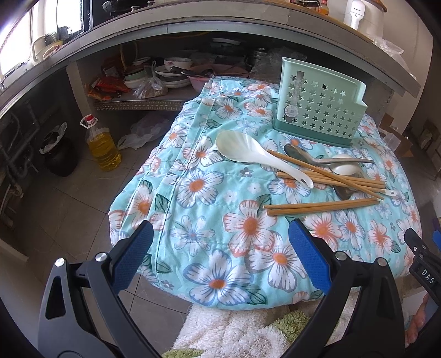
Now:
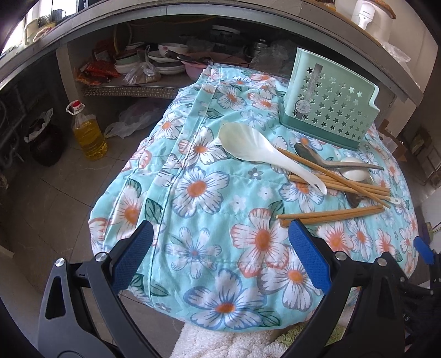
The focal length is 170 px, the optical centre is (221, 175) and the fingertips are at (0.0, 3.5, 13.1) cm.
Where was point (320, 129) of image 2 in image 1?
[310, 130]
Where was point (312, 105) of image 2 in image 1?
[299, 108]
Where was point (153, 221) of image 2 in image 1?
[161, 211]
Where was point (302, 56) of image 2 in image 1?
[286, 66]
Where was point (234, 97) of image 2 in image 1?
[231, 108]
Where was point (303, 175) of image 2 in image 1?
[290, 172]
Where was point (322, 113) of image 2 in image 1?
[309, 115]
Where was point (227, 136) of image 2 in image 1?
[222, 142]
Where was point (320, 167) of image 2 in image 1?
[308, 165]
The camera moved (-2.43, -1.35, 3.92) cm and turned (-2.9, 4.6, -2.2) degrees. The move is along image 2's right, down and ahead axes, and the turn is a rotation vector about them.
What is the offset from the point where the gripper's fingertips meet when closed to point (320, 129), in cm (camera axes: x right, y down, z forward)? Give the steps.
Match in image 1: (310, 130)
Lens distortion: too large to triangulate
Depth ≈ 25.5 cm
Right of the camera ≈ 17.6 cm
Down from the camera ≈ -8.1 cm
From the fingertips = (right, down, depth) − fingertips = (17.6, -8.1, 25.5) − (0.0, 3.5, 13.1) = (17.6, -11.6, 12.4) cm
Between the fingers? no
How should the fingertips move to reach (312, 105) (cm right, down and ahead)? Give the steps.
Match in image 1: (299, 108)
Lens distortion: too large to triangulate
Depth ≈ 23.0 cm
Right of the camera ≈ 14.8 cm
Down from the camera ≈ -11.4 cm
From the fingertips = (right, down, depth) − fingertips = (14.8, -11.4, 23.0) − (0.0, 3.5, 13.1) = (14.8, -14.9, 9.9) cm
Between the fingers? no
